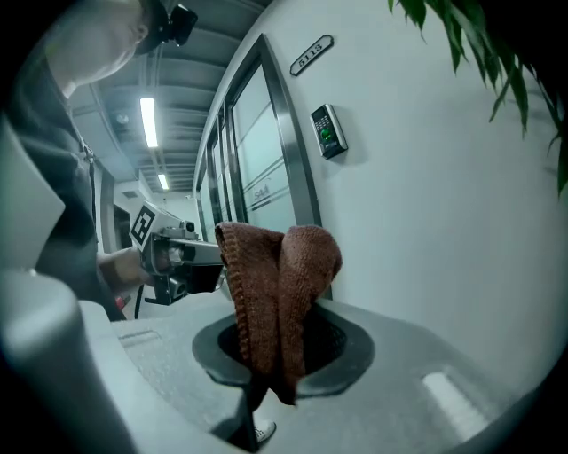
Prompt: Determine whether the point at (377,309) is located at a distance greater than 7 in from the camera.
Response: yes

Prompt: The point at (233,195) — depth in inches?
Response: 44.1

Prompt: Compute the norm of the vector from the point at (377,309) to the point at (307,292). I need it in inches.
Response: 19.3

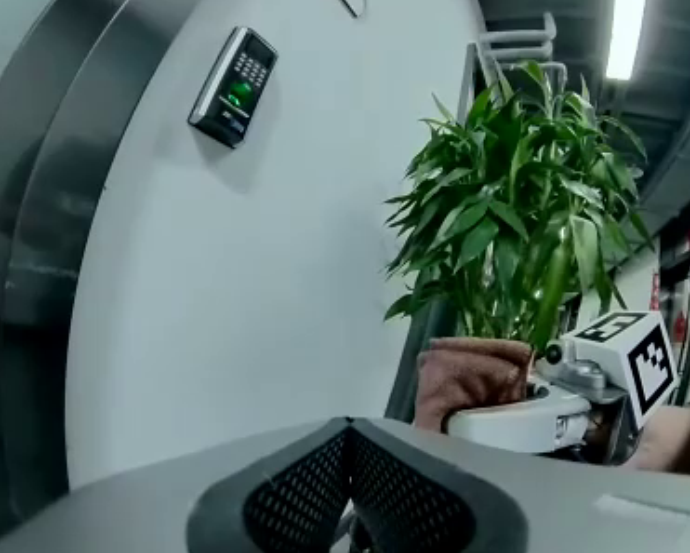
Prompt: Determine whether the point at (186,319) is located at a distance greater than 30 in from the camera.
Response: no

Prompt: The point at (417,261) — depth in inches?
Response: 23.8

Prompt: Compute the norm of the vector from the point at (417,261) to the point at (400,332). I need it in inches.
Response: 22.3

